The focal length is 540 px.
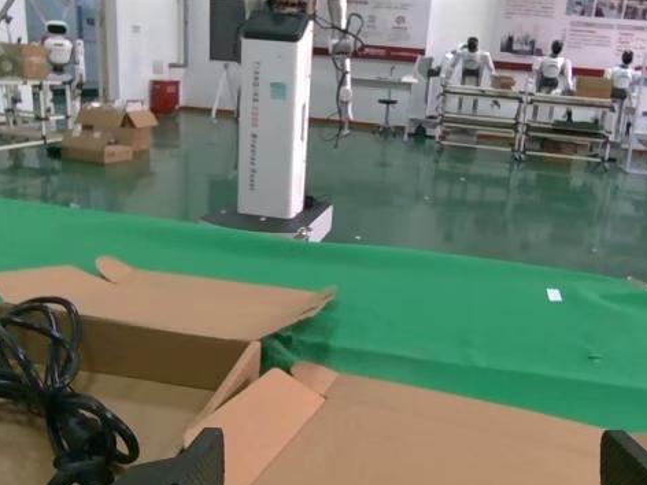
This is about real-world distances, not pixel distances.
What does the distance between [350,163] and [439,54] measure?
2297 millimetres

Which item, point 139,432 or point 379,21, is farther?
point 379,21

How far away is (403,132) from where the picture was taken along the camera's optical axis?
670.3 cm

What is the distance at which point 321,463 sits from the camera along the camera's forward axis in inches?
14.04

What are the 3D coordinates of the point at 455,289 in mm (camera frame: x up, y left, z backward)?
(-61, -172, -691)

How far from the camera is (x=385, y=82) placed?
6.551m

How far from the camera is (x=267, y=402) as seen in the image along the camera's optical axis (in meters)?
0.396

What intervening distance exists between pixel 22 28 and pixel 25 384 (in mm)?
5959

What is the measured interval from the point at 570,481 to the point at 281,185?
2.324 meters

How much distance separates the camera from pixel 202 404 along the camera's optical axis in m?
0.450

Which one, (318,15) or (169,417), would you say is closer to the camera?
(169,417)

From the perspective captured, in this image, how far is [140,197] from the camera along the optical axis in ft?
12.636

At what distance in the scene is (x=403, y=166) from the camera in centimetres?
526.9

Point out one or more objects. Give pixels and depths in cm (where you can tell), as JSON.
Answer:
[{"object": "lid", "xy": [479, 436], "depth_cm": 40.3}, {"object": "cord", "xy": [45, 395]}]

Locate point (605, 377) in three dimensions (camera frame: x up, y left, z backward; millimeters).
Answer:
(-130, -270, -498)

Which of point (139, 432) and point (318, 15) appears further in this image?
point (318, 15)

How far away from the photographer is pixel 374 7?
639.4 centimetres

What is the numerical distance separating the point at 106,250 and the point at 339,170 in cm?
424.0
